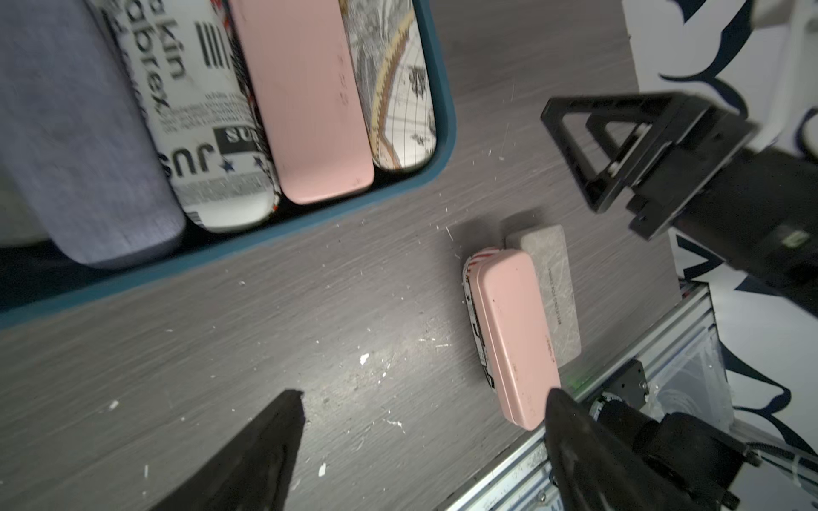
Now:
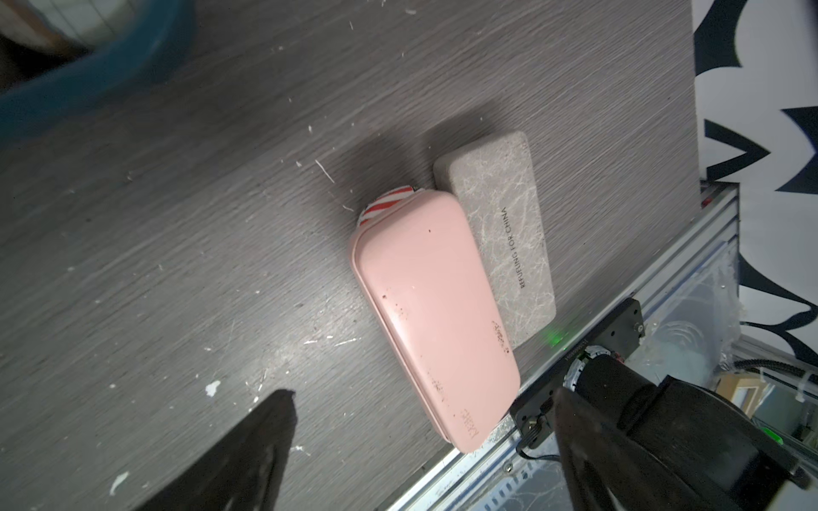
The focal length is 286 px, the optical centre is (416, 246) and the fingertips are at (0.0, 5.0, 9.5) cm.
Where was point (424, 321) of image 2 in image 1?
[510, 322]
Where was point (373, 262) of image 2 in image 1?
[489, 280]
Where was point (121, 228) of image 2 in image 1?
[351, 248]
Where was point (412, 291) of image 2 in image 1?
[506, 302]
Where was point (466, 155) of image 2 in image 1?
[530, 233]
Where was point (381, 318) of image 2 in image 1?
[486, 316]
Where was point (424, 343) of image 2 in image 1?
[509, 336]
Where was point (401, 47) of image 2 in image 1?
[495, 174]
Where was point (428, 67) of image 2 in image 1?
[507, 185]
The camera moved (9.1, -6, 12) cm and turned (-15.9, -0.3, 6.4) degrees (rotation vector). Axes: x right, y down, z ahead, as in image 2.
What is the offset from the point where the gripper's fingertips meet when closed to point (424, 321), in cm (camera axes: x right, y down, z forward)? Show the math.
Match in image 1: (510, 322)
Lens distortion: small
With the camera's turn undone = (510, 322) rotated by (15.9, 0.3, -6.4) degrees = (512, 231)
Disparity in y = 231 - 321 = -90 px
Pixels from centre = 231 - 246 = -15 px
Depth = (focal length · move down - pixels from centre · move ahead) / disparity = (286 · (-6) - (-15) · 12) / (-90) = (-1716 - (-180)) / (-90) = -1536 / (-90) = 17.1 cm
Right of the camera ≈ 0.5 cm
Down from the camera ≈ 4.2 cm
From the fingertips = (right, down, depth) - fingertips = (0.5, 4.2, 17.1) - (0.0, 5.0, 9.5) = (0.5, -0.8, 7.6) cm
Between the fingers? no
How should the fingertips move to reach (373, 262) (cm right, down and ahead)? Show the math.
Match in image 1: (489, 280)
Lens distortion: small
With the camera's turn undone = (489, 280) rotated by (15.9, 0.3, -6.4) degrees = (490, 192)
Disparity in x = 490 - 373 = 117 px
Pixels from centre = 490 - 416 = 74 px
Depth = (focal length · move right - pixels from centre · move ahead) / disparity = (286 · 9.1 - 74 · 12) / 117 = (2602.6 - 888) / 117 = 1714.6 / 117 = 14.7 cm
Right of the camera = (x - centre x) · depth / focal length = (373 - 416) · 14.7 / 286 = -2.2 cm
Down from the camera = (y - centre y) · depth / focal length = (262 - 246) · 14.7 / 286 = 0.8 cm
From the fingertips = (right, down, depth) - fingertips = (-2.2, 0.8, 14.7) - (0.0, 5.0, 9.5) = (-2.2, -4.2, 5.2) cm
Between the fingers? no
